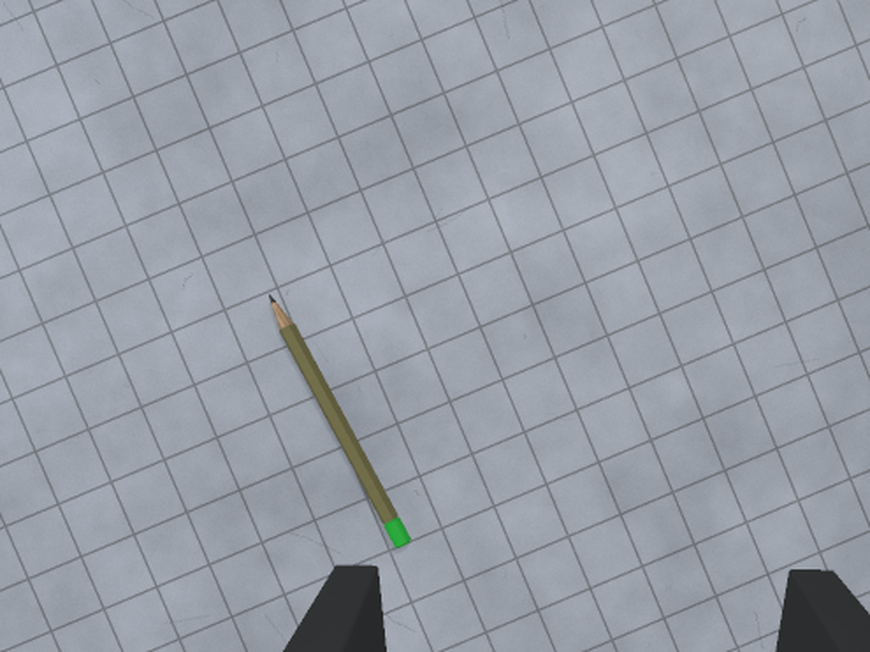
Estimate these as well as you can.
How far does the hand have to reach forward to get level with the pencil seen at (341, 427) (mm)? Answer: 179
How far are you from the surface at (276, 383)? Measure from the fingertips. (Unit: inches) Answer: 9.3
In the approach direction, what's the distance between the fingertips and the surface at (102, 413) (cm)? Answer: 18.4
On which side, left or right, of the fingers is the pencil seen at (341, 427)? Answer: left
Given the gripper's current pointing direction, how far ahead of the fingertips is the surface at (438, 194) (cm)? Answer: 22.6
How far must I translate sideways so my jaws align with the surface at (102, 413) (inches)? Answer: left by 8.6
